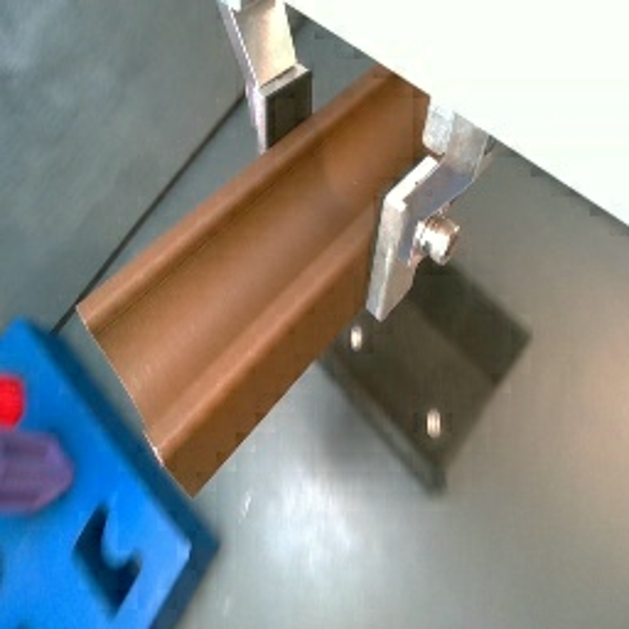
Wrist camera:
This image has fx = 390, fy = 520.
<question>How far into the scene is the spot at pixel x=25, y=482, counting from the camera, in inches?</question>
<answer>9.9 in.</answer>
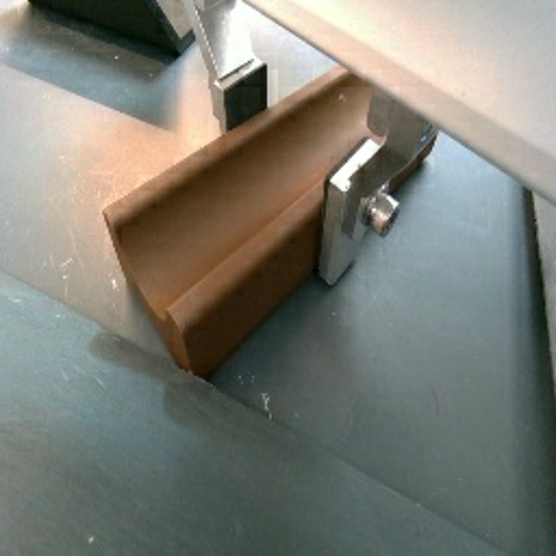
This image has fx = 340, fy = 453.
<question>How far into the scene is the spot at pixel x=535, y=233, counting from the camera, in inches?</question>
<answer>6.3 in.</answer>
